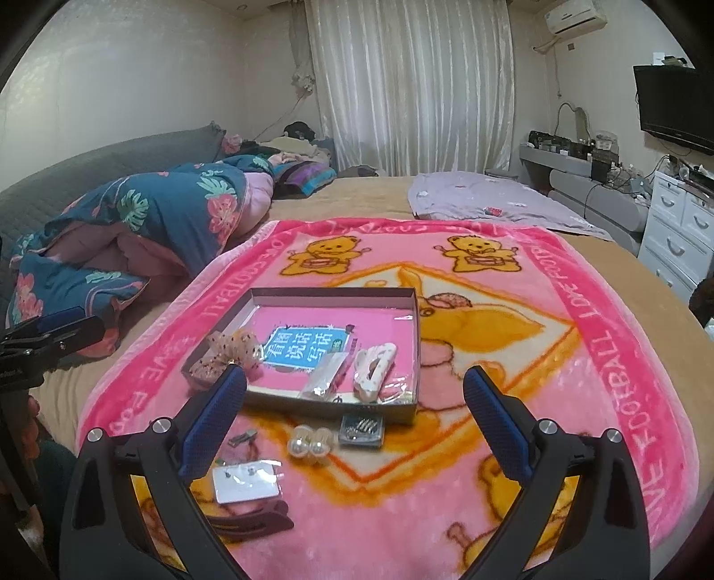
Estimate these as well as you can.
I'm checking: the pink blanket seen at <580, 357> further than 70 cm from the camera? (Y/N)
N.
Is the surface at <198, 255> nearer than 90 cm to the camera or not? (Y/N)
Y.
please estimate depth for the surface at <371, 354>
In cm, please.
32.6
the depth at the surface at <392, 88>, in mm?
2120
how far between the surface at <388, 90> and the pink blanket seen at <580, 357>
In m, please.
2.787
